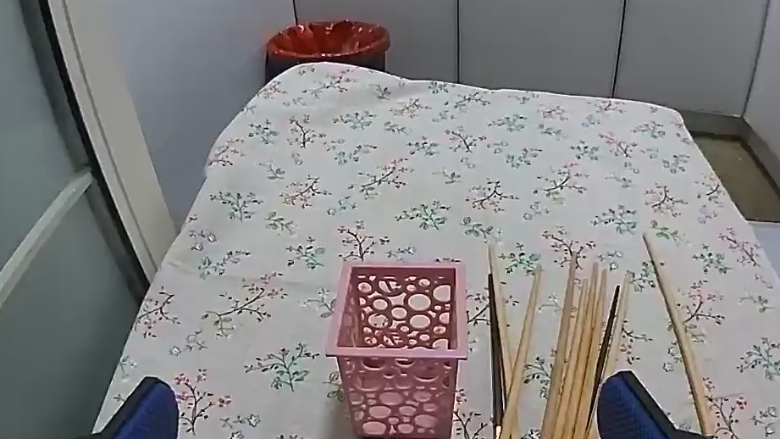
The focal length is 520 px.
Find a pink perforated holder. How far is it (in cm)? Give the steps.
Position in the image: (400, 329)
Endpoints: (397, 263), (397, 438)
Size in the image = 438 - 263 = 175 px
Actual size: about 11.8 cm
Depth = focal length * actual size / size in the image = 520 * 11.8 / 175 = 35.1 cm
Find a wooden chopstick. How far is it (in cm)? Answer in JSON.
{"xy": [527, 325], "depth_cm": 41.1}
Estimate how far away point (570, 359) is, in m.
0.38
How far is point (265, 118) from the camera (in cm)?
65.2
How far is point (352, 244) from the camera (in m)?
0.50
